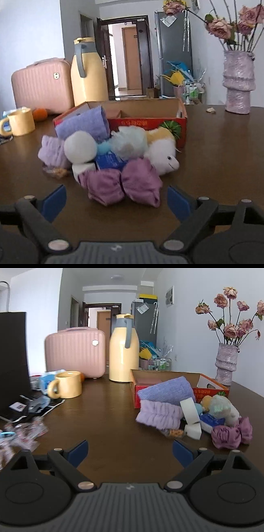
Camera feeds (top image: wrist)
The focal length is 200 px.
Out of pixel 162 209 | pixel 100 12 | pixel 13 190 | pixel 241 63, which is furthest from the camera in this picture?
pixel 100 12

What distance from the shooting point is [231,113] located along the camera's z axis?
2.291 feet

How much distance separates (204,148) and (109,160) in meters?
0.225

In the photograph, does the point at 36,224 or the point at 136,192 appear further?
the point at 136,192

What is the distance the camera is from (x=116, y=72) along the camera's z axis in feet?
17.258

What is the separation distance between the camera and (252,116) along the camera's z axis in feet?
2.121

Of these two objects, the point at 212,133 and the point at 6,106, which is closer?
the point at 212,133

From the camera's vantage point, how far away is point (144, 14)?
4.298 metres

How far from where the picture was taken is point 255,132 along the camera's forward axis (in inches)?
19.80

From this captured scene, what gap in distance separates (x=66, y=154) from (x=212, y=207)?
0.309 metres

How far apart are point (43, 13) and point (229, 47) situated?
3.118 meters

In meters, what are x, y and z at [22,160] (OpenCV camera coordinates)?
(-0.273, 0.071, 0.433)

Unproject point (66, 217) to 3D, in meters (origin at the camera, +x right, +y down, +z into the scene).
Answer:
(-0.094, 0.124, 0.254)

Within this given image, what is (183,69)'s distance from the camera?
104.47 inches

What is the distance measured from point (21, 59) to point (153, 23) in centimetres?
319.5

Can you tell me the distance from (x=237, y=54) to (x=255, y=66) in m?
0.368

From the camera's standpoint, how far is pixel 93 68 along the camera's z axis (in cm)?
69.9

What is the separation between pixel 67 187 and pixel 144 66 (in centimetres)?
485.4

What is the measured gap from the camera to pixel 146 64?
4793 mm

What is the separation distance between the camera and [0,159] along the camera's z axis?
0.443 m

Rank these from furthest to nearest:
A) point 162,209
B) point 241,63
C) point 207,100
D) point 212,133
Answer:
point 207,100 → point 241,63 → point 212,133 → point 162,209

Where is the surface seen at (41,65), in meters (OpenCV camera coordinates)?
(-0.384, -0.293, 0.746)

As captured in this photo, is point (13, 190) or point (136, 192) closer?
point (136, 192)
